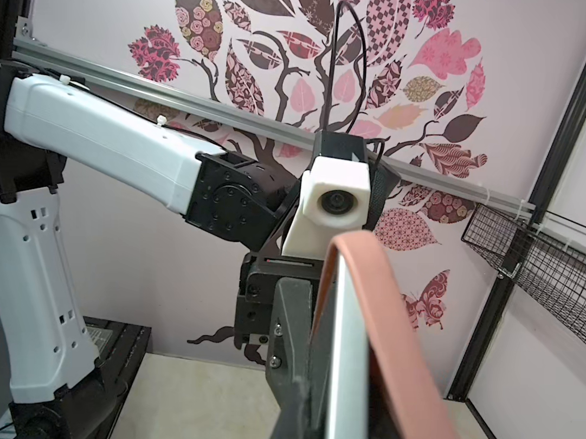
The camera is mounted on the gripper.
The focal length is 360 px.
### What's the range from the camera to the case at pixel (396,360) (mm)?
~67 mm

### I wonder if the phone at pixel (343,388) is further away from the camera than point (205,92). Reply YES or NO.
NO

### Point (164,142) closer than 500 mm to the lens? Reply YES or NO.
YES

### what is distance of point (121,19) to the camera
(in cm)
~61.0 cm

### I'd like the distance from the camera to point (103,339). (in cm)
~72.0 cm

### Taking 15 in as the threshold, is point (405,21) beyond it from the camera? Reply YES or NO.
YES

